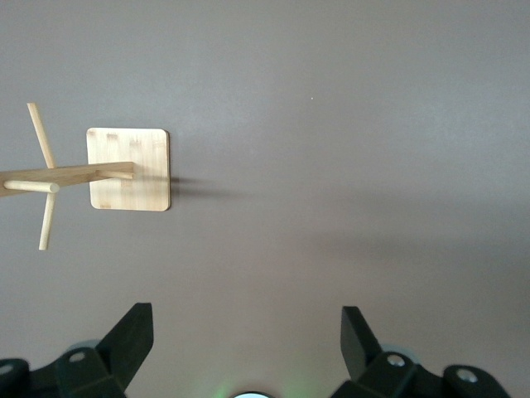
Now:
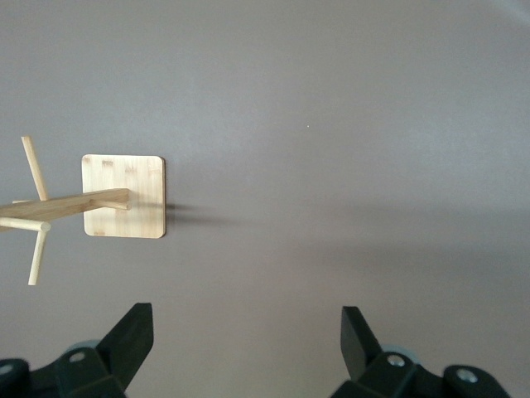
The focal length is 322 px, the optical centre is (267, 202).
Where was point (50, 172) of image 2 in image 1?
[55, 146]
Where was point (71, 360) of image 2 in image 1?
on the gripper
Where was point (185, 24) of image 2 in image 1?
out of view
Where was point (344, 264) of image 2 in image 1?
[346, 238]
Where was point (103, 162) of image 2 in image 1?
[108, 136]
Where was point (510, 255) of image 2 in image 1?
[512, 229]
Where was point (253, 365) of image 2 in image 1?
[257, 335]
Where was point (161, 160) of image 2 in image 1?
[166, 133]
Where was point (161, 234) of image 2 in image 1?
[166, 207]
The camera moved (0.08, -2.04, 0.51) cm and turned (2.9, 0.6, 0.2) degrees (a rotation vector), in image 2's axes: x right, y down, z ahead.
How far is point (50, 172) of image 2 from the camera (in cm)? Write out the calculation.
Same point in image 1: (55, 146)
Lens distortion: small
With the camera's turn undone = (55, 146) rotated by (-2.9, -0.6, -0.2) degrees = (52, 163)
Disparity in y = 163 - 172 = -9 px, too small to triangulate
Estimated depth: about 62.9 cm
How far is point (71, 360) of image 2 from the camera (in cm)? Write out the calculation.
Same point in image 1: it moves with the camera, so can't triangulate
Estimated depth: about 10.3 cm
